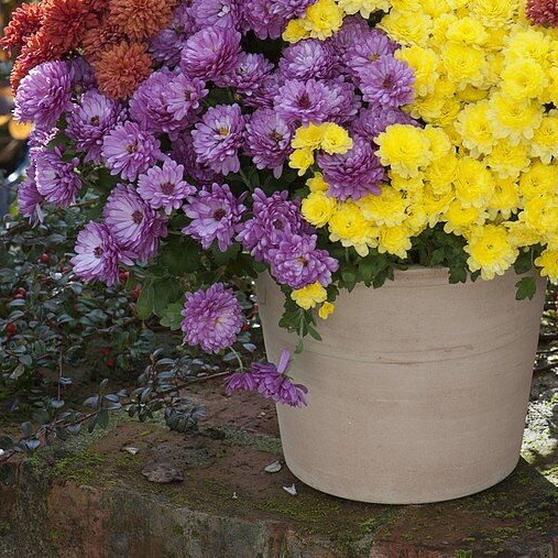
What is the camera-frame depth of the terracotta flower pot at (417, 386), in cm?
214.0
